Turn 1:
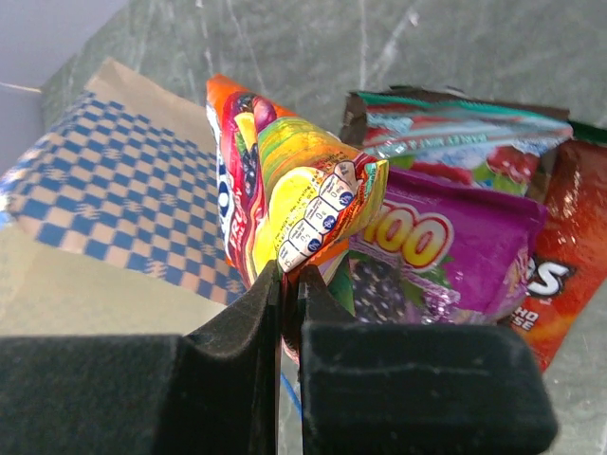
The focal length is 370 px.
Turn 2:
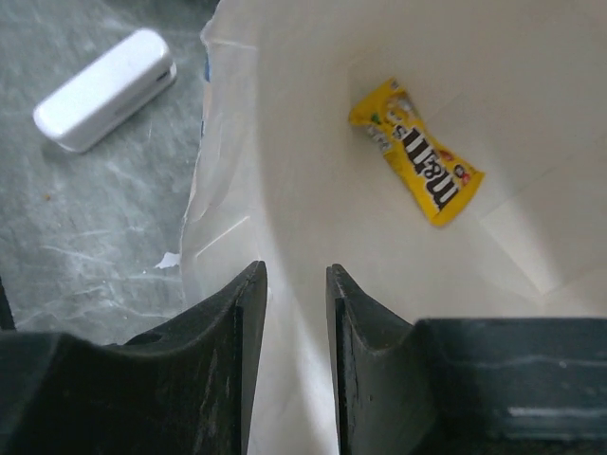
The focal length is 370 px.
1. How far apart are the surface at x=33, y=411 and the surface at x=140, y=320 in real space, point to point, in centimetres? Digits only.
27.3
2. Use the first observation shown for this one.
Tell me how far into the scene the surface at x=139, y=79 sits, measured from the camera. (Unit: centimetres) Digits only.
36.5
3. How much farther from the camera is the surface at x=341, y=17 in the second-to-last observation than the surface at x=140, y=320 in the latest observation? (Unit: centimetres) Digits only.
9.4
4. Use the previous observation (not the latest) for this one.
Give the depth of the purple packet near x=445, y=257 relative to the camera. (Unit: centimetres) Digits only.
18.0
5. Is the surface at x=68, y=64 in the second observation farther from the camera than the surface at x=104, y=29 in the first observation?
No
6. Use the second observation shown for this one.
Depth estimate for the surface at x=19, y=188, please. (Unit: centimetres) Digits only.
26.9
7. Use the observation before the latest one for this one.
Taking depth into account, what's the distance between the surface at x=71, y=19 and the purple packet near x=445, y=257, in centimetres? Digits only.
72.0
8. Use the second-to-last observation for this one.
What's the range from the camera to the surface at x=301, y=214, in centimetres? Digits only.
12.1
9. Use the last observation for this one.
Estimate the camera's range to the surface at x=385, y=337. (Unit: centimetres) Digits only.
7.4
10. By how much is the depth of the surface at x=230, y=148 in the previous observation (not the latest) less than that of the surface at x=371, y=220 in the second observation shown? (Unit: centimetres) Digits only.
16.3
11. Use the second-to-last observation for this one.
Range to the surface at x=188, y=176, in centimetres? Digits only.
31.4
